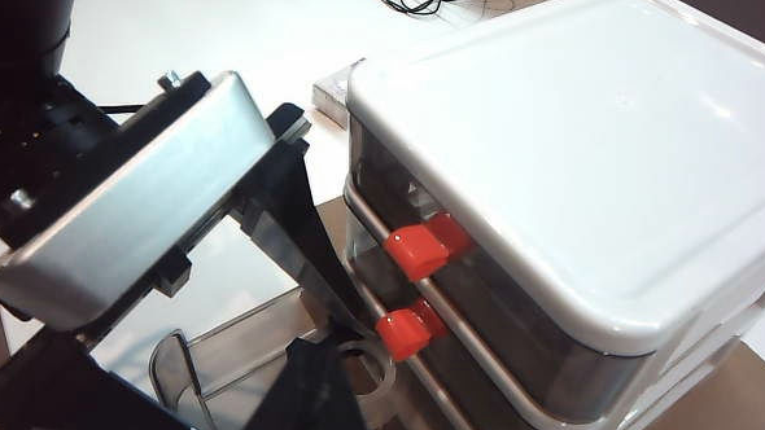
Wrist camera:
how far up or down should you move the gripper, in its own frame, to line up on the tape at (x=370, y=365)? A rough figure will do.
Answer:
down: 0.16 meters
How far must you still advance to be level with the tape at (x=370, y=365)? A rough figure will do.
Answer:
0.12 meters
